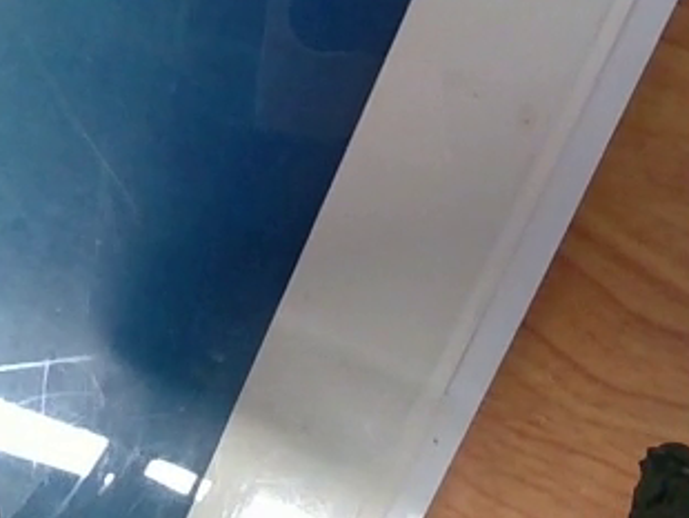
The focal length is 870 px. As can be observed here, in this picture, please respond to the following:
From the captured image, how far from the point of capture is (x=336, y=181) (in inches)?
4.61

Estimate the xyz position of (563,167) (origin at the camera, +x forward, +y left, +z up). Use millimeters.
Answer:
(116, -29, 12)

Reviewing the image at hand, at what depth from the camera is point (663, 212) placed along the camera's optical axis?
11.9 cm

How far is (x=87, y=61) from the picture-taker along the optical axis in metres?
0.113

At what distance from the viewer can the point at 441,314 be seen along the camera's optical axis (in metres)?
0.122

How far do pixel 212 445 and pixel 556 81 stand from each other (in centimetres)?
7.0

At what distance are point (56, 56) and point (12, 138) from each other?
1.3 centimetres

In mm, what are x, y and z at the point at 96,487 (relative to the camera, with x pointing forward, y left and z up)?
(131, 37, -34)

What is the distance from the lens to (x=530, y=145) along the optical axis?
11.5 cm

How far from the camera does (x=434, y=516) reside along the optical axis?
0.132m

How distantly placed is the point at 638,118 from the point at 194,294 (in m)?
0.065

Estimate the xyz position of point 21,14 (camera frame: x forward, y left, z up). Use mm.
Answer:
(111, 43, 33)

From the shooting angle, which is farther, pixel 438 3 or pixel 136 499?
pixel 136 499

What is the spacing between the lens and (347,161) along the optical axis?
116 millimetres

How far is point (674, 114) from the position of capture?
0.115 meters

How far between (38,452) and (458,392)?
0.062 m

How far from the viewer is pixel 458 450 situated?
0.129 m

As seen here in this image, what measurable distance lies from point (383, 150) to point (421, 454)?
4.4 centimetres
